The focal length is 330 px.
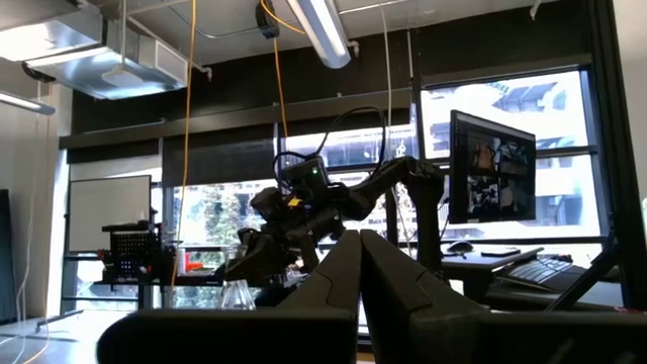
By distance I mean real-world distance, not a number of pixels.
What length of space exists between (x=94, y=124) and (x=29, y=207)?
113.6 centimetres

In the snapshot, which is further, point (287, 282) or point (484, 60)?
point (484, 60)

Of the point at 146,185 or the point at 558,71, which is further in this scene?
the point at 146,185

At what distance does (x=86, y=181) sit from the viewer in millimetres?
3604

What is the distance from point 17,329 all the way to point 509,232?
197.25 inches

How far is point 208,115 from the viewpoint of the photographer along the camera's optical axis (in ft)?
11.77

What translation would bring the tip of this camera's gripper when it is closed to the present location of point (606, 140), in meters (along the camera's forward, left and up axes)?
(0.516, -0.530, 0.107)

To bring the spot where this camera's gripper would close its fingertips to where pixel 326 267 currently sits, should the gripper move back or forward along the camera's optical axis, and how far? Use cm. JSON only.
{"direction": "back", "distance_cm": 3.4}

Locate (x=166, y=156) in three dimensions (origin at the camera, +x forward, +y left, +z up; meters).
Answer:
(3.644, 1.791, 0.326)

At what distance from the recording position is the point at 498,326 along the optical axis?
0.114 ft

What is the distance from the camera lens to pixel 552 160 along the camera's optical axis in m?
3.05

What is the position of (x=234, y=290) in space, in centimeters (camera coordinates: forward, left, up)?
(43.8, 12.4, -14.1)

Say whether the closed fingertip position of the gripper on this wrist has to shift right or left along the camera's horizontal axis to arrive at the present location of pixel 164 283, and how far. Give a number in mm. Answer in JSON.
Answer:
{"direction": "left", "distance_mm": 1113}

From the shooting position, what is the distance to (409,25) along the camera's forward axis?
3.23 meters

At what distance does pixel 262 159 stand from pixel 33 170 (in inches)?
103.34

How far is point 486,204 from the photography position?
1153 mm

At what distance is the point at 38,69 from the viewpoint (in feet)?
10.14

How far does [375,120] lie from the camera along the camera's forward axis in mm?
3324

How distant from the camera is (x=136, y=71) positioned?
309.2 cm

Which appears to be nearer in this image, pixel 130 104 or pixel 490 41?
pixel 490 41

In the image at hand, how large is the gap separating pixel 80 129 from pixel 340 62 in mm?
3207

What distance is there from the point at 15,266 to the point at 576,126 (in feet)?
19.37

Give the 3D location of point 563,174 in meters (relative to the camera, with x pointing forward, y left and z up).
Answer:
(3.018, -2.208, 0.102)

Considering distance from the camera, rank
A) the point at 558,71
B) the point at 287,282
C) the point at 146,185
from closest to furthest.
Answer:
the point at 287,282
the point at 558,71
the point at 146,185

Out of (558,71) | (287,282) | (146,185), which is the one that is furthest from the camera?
(146,185)

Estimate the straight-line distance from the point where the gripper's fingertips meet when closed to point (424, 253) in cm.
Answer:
64.5

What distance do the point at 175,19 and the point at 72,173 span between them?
2199mm
